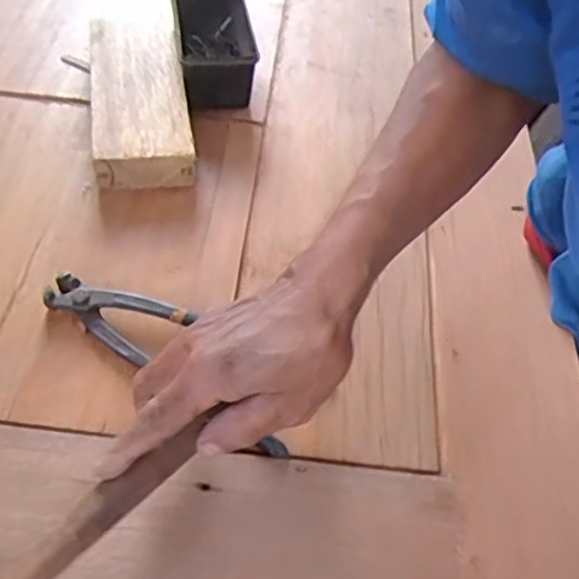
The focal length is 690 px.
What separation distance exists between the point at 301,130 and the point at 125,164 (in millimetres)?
193

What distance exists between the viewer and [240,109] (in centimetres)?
69.7

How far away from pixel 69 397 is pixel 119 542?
0.369 feet

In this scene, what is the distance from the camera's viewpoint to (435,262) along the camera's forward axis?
587 millimetres

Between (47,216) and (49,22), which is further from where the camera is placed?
(49,22)

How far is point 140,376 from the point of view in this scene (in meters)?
0.418

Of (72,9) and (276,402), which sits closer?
(276,402)

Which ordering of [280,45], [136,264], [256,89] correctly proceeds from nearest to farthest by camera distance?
[136,264] < [256,89] < [280,45]

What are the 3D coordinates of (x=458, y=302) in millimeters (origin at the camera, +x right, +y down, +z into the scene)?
(139, 10, 571)

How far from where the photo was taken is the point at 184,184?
2.057ft

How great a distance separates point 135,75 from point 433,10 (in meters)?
0.357

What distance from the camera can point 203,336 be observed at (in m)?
0.394

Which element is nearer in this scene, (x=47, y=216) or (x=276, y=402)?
(x=276, y=402)

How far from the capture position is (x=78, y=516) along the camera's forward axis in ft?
1.236

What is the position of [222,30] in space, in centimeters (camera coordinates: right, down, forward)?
(-7.4, -28.8, 76.5)

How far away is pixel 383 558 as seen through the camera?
0.423 m

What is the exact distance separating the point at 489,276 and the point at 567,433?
15.3 centimetres

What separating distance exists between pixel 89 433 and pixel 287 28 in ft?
1.857

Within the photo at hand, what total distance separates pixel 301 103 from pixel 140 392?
1.407 ft

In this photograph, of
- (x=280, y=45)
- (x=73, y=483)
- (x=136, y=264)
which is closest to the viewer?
(x=73, y=483)

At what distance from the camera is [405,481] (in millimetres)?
459

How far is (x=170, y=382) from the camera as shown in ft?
1.266

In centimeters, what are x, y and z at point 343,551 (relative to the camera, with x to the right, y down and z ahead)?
(3.3, 16.1, 42.4)
